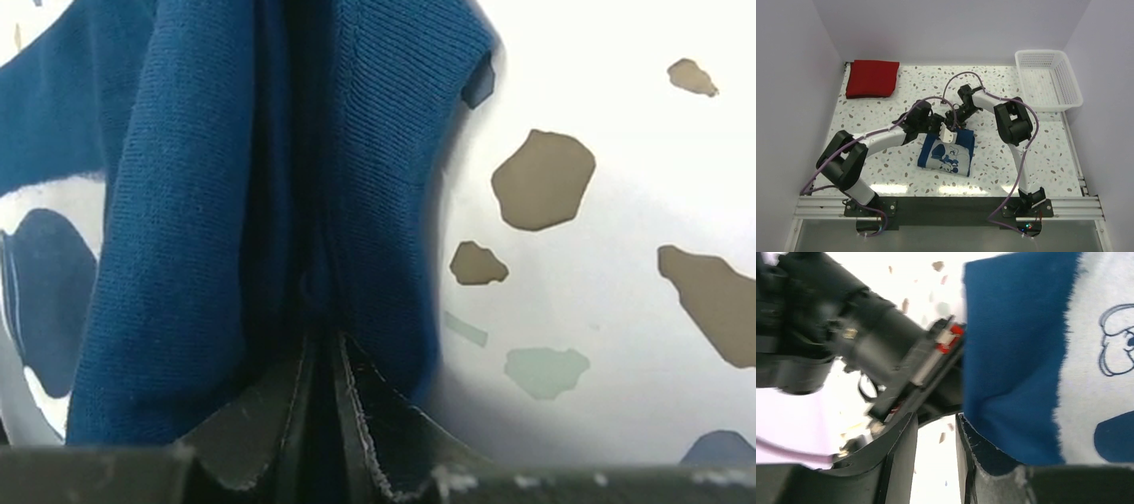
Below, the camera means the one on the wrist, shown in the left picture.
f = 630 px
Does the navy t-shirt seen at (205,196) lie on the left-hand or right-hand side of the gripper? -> Left, judging by the image.
